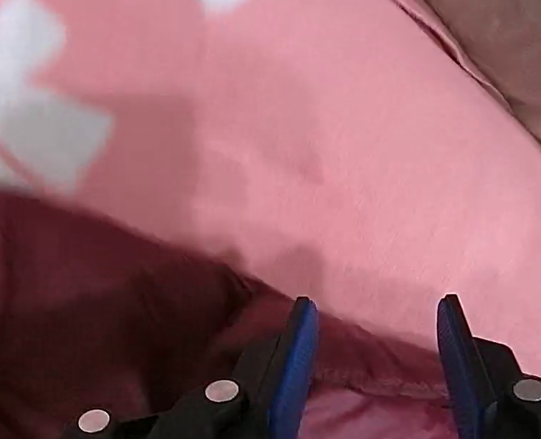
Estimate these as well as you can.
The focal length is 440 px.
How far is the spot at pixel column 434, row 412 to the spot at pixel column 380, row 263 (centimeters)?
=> 7.7 centimeters
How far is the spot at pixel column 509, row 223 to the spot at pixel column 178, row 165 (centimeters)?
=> 19.9 centimeters
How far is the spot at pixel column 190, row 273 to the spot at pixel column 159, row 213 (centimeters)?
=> 3.1 centimeters
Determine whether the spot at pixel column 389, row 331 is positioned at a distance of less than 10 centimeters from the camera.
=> nope
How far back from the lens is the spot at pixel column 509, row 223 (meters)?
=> 0.245 meters
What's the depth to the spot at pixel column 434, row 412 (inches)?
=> 7.1 inches
